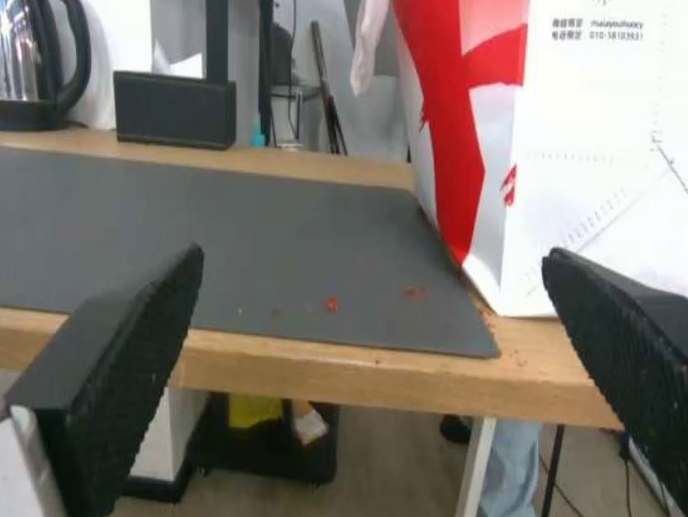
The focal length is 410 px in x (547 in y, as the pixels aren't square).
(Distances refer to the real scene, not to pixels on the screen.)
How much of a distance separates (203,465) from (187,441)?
0.246ft

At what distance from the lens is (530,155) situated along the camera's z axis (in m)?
0.28

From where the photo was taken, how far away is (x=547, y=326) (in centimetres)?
28.6

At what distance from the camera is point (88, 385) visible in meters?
0.07

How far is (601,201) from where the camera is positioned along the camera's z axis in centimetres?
27.7

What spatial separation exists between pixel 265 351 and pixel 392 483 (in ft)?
3.85

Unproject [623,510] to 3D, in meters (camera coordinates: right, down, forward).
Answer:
(0.898, 0.609, 1.283)

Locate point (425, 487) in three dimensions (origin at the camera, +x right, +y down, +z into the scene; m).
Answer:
(0.261, 0.549, 1.283)

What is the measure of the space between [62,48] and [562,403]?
37.45 inches

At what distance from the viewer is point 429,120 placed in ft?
1.14

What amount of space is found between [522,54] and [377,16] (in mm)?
127

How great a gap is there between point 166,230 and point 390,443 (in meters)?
1.20

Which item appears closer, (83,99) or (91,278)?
(91,278)

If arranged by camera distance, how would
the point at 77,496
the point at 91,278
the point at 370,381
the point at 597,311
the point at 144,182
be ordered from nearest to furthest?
the point at 77,496
the point at 597,311
the point at 370,381
the point at 91,278
the point at 144,182

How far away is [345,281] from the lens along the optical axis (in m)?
0.32

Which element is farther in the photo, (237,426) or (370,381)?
(237,426)

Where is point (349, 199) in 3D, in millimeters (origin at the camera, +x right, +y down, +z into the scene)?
(7, -61, 550)

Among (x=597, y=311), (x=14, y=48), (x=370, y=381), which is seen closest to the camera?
(x=597, y=311)

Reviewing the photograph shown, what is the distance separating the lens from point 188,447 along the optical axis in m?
1.21

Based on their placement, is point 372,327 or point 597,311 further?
point 372,327

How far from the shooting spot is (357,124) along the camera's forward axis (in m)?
2.90

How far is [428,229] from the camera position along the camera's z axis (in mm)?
456

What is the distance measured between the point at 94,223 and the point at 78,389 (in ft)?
1.23
